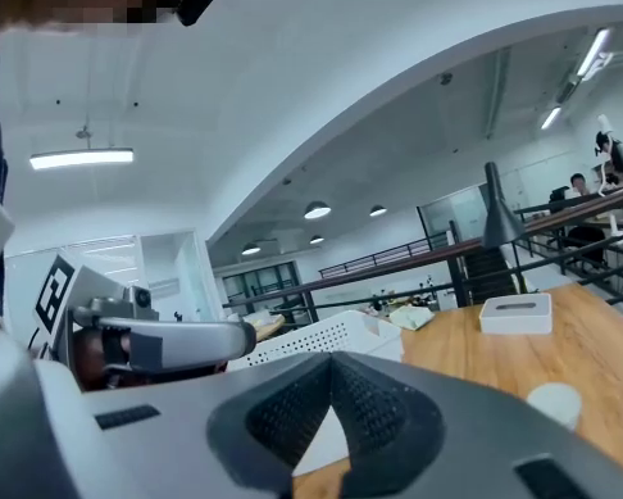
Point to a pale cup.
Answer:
(553, 403)

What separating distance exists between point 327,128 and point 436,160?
5120 millimetres

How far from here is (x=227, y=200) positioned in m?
2.58

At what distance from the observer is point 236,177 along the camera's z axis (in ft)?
7.76

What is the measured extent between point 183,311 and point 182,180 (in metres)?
3.23

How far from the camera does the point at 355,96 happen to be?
114.5cm

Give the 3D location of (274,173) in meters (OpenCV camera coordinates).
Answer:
(-0.375, -0.762, 1.870)

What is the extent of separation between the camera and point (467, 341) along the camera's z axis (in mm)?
439

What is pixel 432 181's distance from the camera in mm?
4976

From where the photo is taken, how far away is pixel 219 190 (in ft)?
9.01

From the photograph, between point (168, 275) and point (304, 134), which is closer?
point (304, 134)

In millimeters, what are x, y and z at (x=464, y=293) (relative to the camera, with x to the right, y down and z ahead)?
(889, 253, 903)

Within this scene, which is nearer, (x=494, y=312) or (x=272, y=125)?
(x=494, y=312)

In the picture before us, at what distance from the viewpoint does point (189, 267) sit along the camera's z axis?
11.625 feet

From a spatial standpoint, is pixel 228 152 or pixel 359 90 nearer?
pixel 359 90

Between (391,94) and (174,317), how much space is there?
576.8cm

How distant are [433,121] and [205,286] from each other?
5481 millimetres

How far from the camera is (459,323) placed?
21.82 inches
